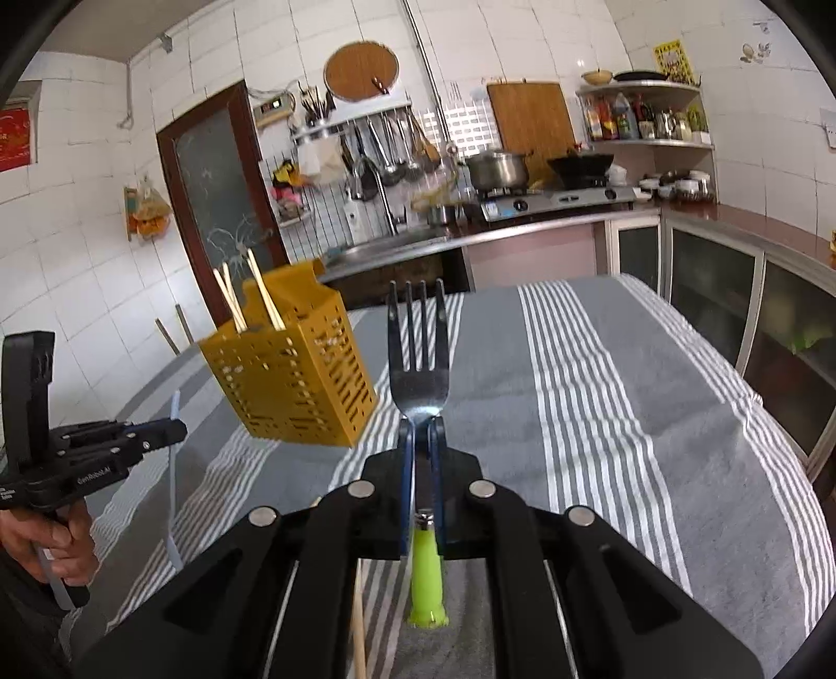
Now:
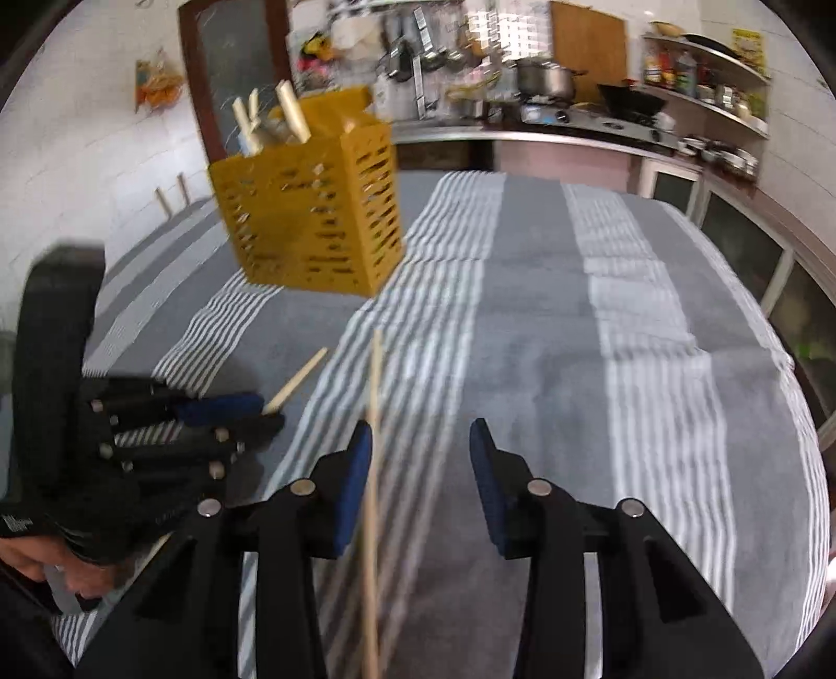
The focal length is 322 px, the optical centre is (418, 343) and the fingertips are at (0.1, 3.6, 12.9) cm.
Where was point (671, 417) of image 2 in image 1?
[613, 510]
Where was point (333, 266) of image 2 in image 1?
[315, 425]
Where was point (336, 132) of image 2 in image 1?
[294, 320]
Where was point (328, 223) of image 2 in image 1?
[303, 393]
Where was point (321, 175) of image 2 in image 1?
[290, 356]
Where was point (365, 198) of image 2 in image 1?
[330, 369]
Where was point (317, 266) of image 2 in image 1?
[303, 425]
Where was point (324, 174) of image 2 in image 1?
[292, 355]
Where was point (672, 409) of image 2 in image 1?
[614, 503]
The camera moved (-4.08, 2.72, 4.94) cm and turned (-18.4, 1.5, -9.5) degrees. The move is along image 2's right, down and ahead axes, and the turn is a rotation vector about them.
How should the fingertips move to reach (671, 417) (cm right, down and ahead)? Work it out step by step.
Same point in image 1: (613, 510)
Lens distortion: too large to triangulate
Depth ~ 14.1 cm
Right of the camera ~ 14.8 cm
Down from the camera ~ 4.3 cm
Offset = (right, down, depth) - fingertips = (14.8, 4.3, 14.1) - (0.1, 3.6, 12.9) = (14.7, 0.7, 1.2) cm
Would closing now pinch that exact spot? no
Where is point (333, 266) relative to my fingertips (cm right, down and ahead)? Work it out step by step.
Same point in image 1: (315, 425)
Lens distortion: too large to triangulate
Depth ~ 23.8 cm
Right of the camera ~ -6.6 cm
Down from the camera ~ -6.0 cm
Offset = (right, down, depth) - fingertips = (-6.6, -6.0, 23.8) - (0.1, 3.6, 12.9) = (-6.7, -9.6, 10.9) cm
Would closing now pinch that exact spot? no
